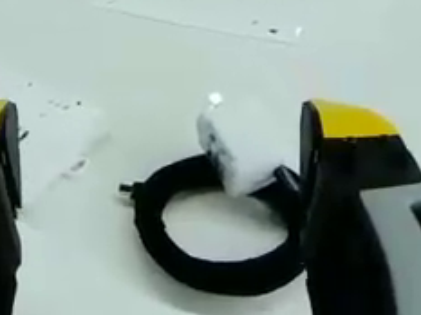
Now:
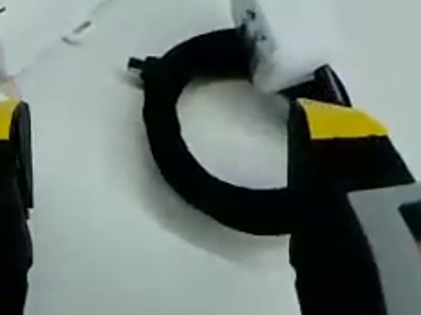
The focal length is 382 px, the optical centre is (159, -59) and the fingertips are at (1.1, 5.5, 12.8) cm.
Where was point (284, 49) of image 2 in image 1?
[242, 158]
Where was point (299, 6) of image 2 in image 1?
[254, 125]
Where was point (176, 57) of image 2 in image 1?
[157, 179]
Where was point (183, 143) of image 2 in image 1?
[169, 238]
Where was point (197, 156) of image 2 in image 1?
[186, 251]
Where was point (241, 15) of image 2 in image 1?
[205, 141]
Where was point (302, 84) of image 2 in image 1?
[267, 186]
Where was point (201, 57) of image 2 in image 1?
[179, 177]
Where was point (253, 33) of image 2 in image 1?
[216, 151]
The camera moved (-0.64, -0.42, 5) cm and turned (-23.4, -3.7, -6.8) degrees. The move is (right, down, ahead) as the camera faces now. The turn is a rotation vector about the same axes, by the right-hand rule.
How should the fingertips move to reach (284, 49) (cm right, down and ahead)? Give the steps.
Match in image 1: (242, 158)
Lens distortion: too large to triangulate
Estimated depth: about 14.0 cm
Right of the camera: about 4.9 cm
Down from the camera: about 4.2 cm
From the fingertips = (right, down, depth) - fingertips = (4.9, 4.2, 14.0) - (1.1, 5.5, 12.8) = (3.8, -1.3, 1.2) cm
Between the fingers? maybe
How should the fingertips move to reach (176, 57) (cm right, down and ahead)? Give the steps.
Match in image 1: (157, 179)
Lens distortion: too large to triangulate
Estimated depth: about 16.7 cm
Right of the camera = (x - centre x) * depth / focal length = (176 - 159) * 16.7 / 382 = 0.7 cm
Down from the camera = (y - centre y) * depth / focal length = (57 - (-59)) * 16.7 / 382 = 5.1 cm
From the fingertips = (right, down, depth) - fingertips = (0.7, 5.1, 16.7) - (1.1, 5.5, 12.8) = (-0.4, -0.4, 3.9) cm
Between the fingers? no
